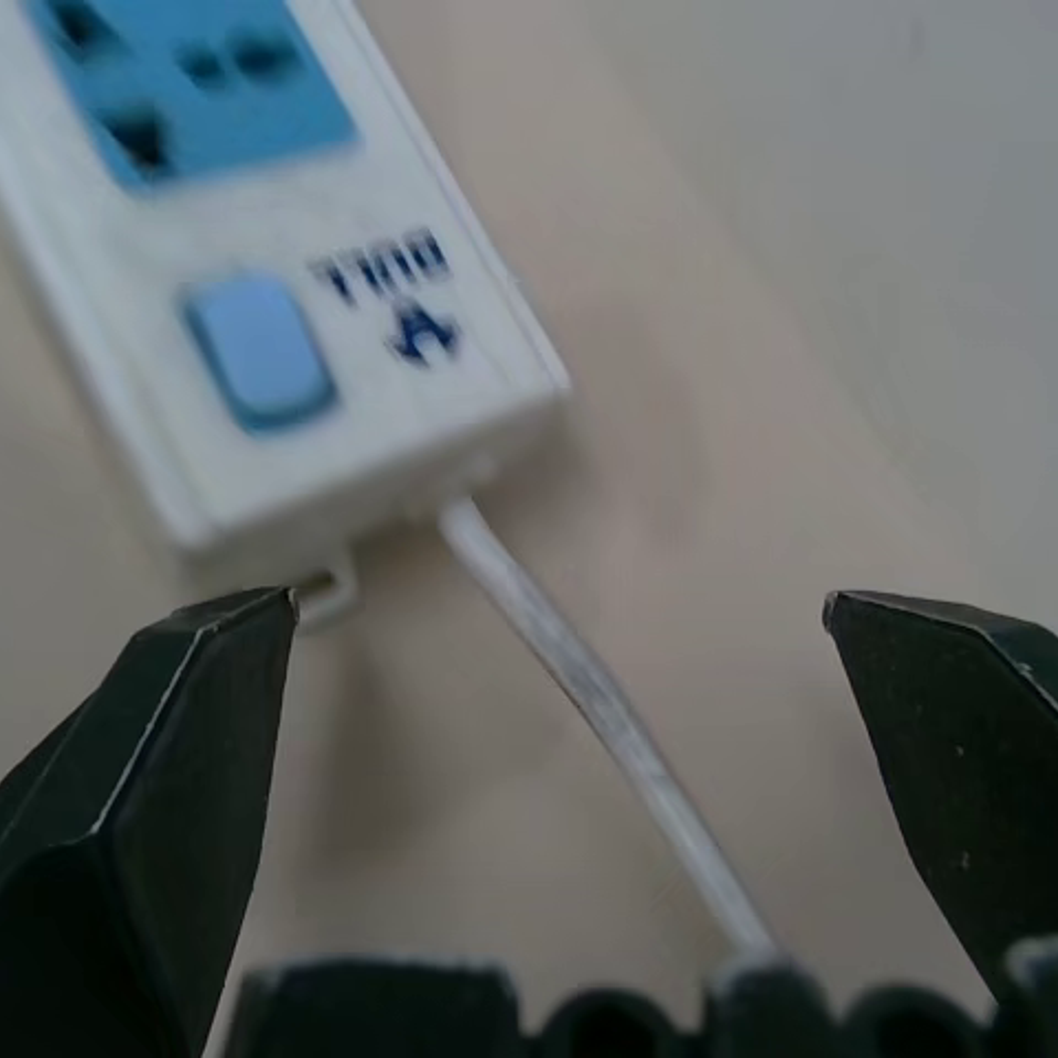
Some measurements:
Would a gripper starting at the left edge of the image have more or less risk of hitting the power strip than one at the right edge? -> more
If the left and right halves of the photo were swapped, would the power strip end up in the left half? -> no
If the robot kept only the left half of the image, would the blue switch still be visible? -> yes
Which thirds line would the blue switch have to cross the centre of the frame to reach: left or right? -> right
